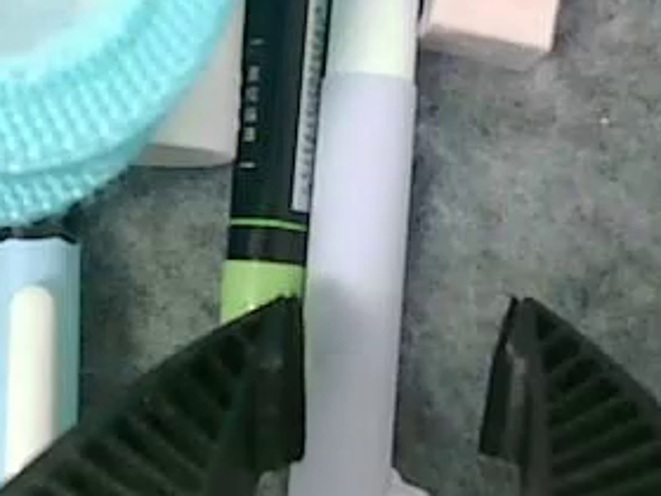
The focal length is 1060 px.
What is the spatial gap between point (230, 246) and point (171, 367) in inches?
0.93

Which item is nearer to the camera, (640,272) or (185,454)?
(185,454)

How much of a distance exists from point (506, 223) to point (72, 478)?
64 mm

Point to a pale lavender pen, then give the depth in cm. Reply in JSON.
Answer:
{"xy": [364, 192], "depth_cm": 12.7}

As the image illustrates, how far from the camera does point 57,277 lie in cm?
12.7

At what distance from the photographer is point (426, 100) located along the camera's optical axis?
0.14m

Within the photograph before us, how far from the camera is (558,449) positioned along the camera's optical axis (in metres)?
0.10

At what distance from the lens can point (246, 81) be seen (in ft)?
0.42

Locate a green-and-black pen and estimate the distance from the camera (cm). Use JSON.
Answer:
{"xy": [282, 105], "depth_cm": 12.9}

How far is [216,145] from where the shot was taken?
127 millimetres

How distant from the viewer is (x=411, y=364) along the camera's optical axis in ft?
0.45

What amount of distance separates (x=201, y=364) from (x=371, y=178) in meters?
0.03

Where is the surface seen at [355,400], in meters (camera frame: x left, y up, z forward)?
(-0.003, -0.018, 0.129)

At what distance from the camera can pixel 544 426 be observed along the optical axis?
10.6cm

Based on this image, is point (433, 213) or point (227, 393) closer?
point (227, 393)

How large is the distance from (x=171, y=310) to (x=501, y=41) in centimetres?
5.3

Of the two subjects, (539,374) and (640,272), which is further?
(640,272)

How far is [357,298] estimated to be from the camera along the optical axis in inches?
5.03

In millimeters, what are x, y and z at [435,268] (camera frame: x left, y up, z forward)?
(-13, -3, 136)

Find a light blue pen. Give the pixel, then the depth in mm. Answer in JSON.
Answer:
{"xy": [27, 364], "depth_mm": 125}
